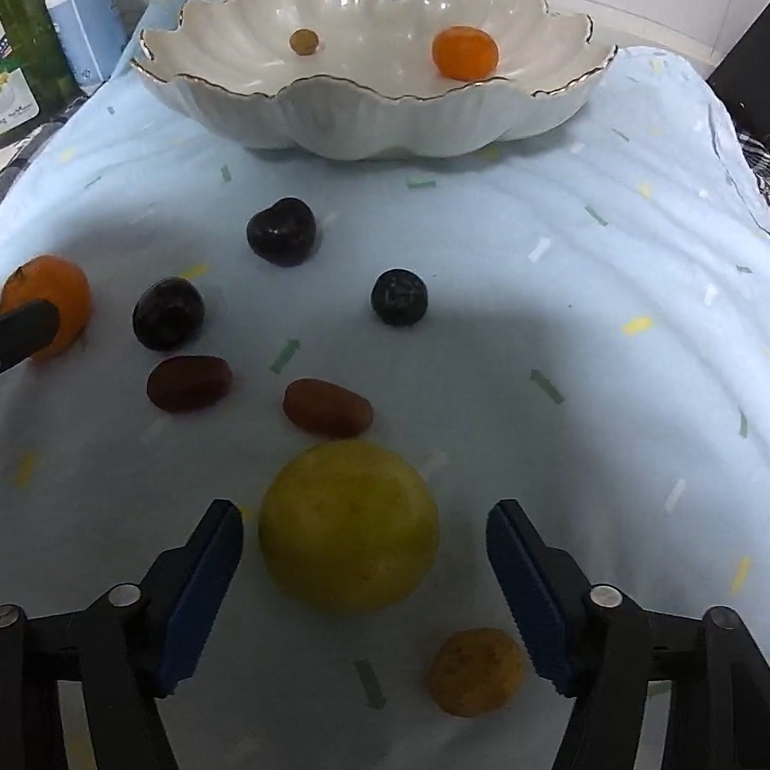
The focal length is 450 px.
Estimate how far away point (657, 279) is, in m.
0.177
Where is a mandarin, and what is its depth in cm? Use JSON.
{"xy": [63, 283], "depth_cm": 15.4}
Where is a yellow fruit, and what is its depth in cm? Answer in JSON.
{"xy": [349, 525], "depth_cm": 9.3}
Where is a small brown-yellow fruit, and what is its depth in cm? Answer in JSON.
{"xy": [477, 671], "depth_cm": 9.8}
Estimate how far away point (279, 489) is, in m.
0.105
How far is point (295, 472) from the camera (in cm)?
10.6
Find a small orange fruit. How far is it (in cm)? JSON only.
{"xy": [464, 52], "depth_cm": 23.0}
